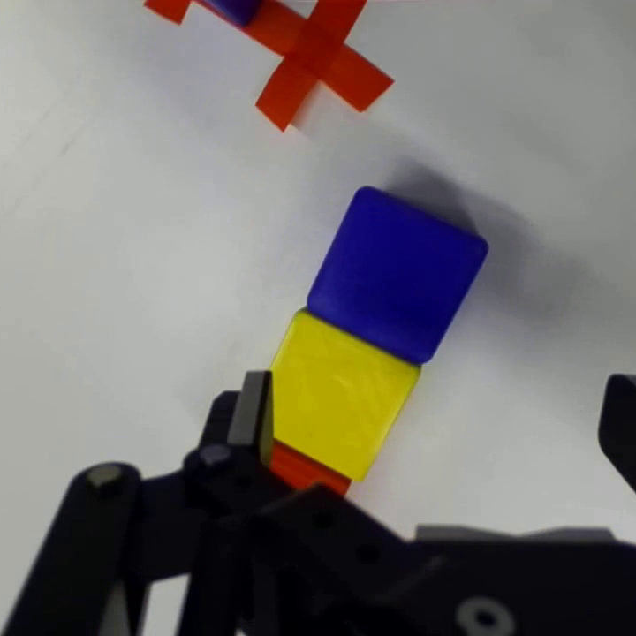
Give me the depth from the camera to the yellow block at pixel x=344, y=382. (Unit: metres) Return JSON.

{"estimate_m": 0.218}

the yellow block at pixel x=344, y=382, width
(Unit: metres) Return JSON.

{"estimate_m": 0.048}

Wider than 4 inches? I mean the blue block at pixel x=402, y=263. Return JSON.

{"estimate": false}

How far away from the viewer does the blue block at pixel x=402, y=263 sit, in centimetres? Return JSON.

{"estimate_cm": 20.7}

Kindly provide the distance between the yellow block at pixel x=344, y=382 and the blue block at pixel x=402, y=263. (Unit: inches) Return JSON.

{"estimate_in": 1.9}

